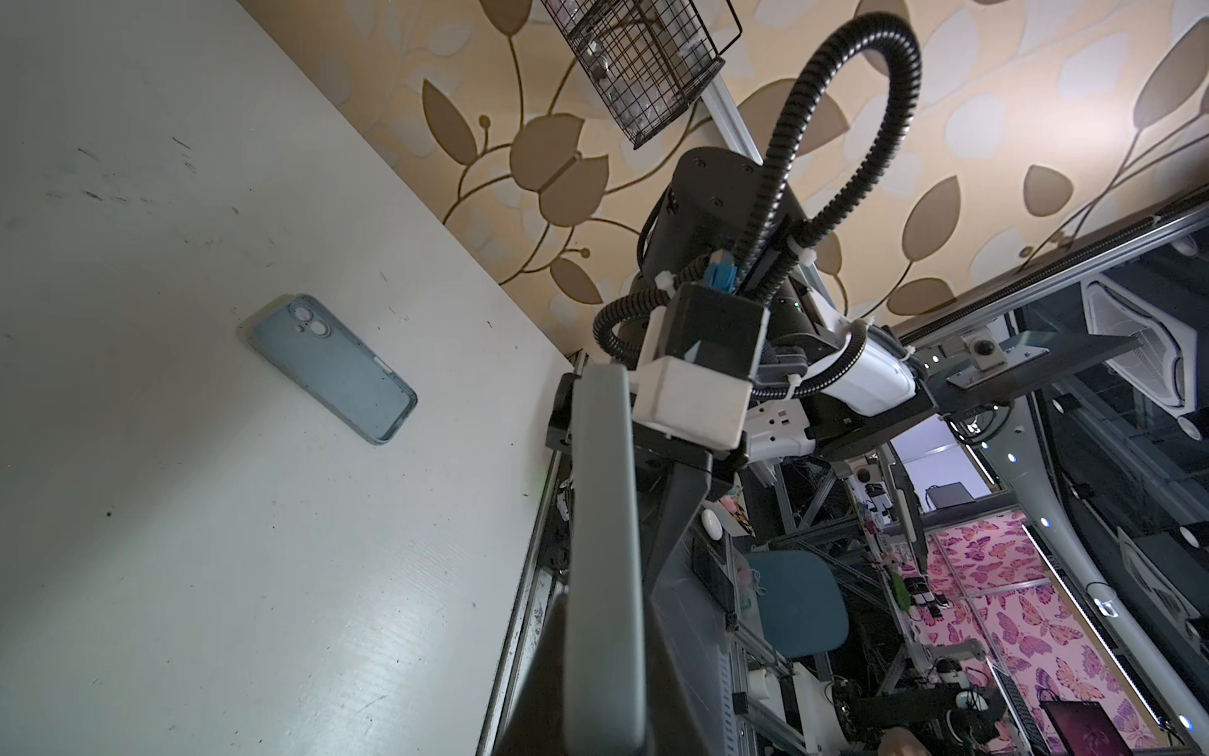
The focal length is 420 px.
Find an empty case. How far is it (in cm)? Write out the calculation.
Pixel: (334, 366)
Edges: (307, 392), (354, 334)
Apparent size = √((354 − 307)² + (392 − 334)²) = 75 px
Real size ≈ 7.3 cm
Depth = focal length × real size ÷ apparent size = 420 × 7.3 ÷ 75 = 40.9 cm
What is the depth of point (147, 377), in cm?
30.5
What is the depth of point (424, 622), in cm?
38.6
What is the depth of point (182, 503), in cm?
29.3
